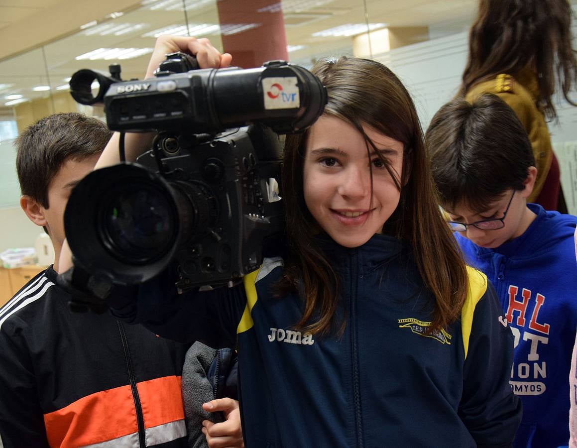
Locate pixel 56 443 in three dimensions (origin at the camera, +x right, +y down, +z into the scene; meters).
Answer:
(-0.41, 0.39, 1.06)

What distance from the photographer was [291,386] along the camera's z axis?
34.4 inches

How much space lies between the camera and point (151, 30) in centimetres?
299

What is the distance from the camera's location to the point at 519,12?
1609 millimetres

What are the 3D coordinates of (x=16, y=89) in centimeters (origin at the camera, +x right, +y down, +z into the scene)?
(-157, -77, 344)

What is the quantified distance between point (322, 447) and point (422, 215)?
0.39 metres

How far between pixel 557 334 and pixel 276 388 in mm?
626

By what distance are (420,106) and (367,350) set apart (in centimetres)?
153

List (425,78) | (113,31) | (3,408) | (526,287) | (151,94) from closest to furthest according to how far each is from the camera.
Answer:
(151,94) → (3,408) → (526,287) → (425,78) → (113,31)

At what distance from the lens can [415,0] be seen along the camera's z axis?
219cm

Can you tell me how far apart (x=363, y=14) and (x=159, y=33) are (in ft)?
3.73

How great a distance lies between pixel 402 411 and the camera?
852 mm

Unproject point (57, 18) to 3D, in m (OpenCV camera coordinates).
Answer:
(-1.34, -1.20, 3.46)

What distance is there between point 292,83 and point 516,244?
0.80 meters

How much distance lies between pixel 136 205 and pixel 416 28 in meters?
1.81

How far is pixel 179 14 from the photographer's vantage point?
9.57 feet

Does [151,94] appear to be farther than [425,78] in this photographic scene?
No

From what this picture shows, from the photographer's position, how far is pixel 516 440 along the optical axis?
1.19m

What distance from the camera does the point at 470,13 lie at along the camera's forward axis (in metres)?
2.12

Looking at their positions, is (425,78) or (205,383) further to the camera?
(425,78)

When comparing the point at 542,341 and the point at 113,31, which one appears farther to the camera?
the point at 113,31

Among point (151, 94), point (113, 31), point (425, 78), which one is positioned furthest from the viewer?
point (113, 31)

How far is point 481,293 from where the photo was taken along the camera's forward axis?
0.93m
